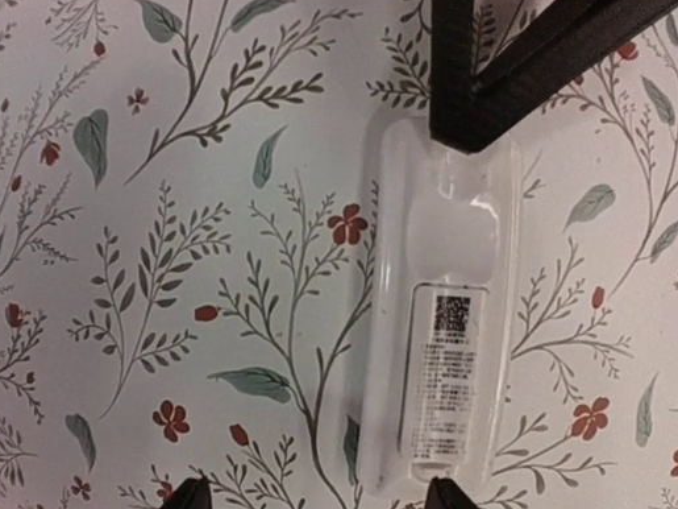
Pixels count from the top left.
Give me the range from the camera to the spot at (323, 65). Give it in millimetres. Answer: 162 millimetres.
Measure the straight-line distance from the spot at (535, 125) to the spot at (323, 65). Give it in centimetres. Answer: 8.4 centimetres.
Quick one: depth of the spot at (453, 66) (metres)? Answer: 0.100 metres.
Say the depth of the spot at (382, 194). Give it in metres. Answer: 0.149 metres.
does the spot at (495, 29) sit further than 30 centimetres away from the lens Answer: No.
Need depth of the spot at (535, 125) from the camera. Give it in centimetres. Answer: 15.6 centimetres.
